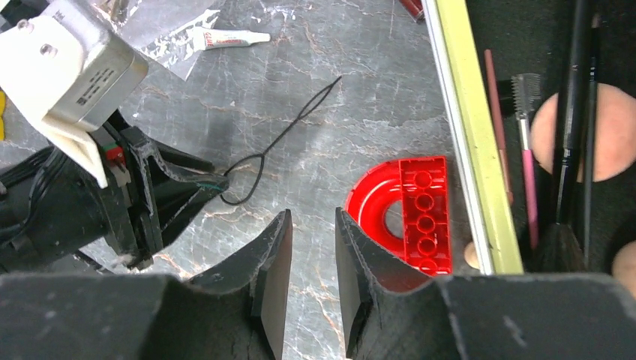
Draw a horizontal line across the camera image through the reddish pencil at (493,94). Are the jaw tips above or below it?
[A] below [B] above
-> [A]
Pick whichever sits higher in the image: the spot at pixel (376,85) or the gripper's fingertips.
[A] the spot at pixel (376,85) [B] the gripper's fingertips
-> [A]
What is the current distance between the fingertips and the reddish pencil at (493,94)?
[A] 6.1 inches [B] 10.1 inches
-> [A]
